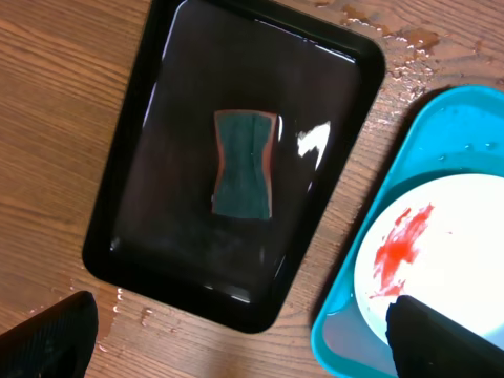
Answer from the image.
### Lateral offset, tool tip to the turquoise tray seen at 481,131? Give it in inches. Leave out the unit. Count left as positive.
-8.3

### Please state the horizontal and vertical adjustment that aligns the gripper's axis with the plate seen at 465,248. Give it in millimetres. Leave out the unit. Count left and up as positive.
[-210, -118]

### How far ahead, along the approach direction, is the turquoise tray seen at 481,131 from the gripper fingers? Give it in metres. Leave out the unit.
0.221

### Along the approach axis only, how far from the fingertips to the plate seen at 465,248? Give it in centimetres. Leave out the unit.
19.3

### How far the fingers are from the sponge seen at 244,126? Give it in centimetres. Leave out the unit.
20.4

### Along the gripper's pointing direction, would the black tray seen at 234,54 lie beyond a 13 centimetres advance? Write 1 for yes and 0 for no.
1

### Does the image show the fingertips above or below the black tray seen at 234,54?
below

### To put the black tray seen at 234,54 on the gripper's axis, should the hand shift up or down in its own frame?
up

